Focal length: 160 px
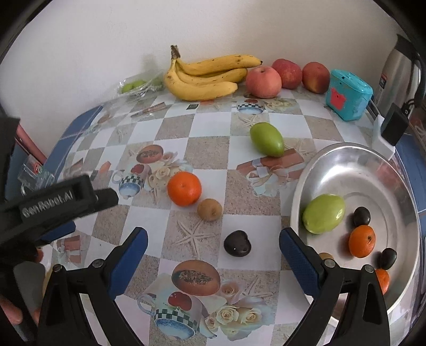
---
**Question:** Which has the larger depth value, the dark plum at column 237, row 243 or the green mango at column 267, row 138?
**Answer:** green mango

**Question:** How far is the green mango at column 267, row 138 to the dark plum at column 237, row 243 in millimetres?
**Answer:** 132

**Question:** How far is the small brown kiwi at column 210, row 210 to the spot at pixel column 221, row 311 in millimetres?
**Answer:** 112

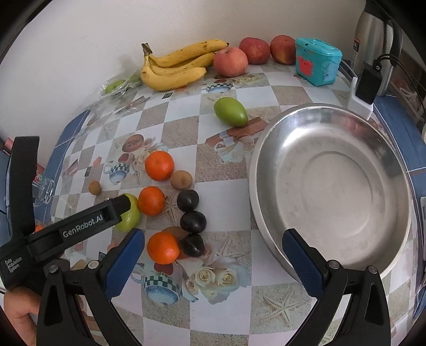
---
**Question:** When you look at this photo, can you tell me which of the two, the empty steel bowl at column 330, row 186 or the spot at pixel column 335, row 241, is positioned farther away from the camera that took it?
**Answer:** empty steel bowl at column 330, row 186

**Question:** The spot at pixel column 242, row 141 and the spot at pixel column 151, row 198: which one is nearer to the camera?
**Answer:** spot at pixel column 151, row 198

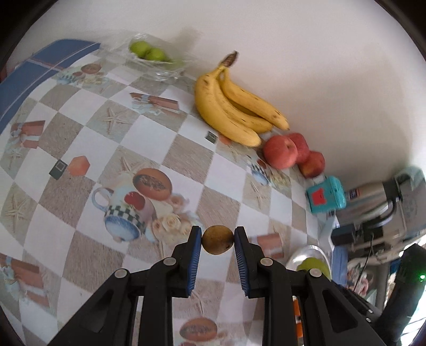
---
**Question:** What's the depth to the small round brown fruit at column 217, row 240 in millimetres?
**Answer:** 117

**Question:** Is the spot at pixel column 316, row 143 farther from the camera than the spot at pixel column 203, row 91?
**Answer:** yes

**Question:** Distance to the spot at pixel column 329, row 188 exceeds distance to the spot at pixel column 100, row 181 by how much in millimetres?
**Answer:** 161

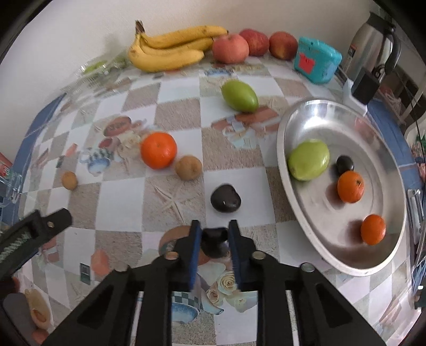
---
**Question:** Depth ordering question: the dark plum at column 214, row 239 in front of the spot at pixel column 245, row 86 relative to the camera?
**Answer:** yes

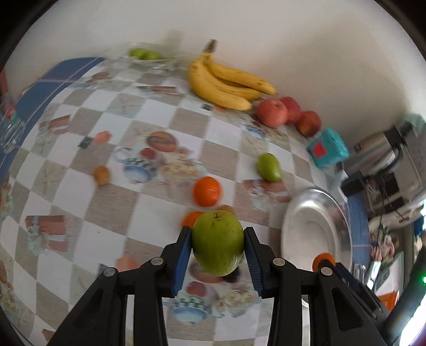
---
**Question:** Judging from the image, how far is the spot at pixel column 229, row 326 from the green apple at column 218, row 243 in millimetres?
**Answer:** 171

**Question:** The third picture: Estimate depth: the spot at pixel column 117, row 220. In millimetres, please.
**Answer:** 160

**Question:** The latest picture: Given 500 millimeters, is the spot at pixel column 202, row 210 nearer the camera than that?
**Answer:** yes

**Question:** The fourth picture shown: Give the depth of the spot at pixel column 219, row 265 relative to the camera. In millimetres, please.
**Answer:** 136

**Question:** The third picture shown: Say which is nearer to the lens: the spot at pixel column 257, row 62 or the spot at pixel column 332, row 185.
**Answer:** spot at pixel column 257, row 62

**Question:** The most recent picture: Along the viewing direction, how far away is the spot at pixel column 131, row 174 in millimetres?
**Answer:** 212

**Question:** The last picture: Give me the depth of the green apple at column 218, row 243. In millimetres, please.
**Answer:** 98

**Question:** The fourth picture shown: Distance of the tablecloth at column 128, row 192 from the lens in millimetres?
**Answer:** 170

